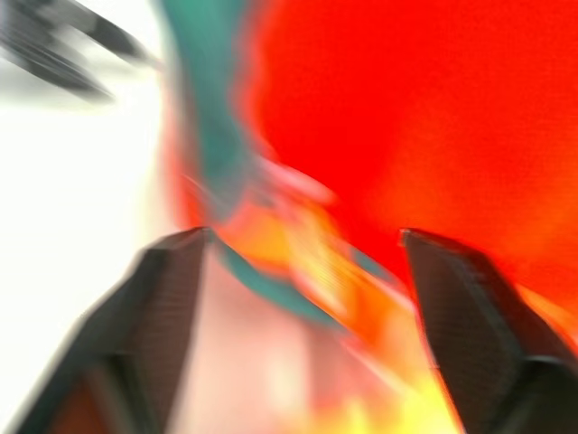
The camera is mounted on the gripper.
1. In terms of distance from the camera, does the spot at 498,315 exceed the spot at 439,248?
No
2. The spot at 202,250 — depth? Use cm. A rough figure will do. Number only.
10
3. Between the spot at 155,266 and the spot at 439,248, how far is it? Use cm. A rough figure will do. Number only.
6
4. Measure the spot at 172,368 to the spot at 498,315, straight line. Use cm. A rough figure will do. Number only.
6
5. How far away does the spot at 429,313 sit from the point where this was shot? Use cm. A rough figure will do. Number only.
8
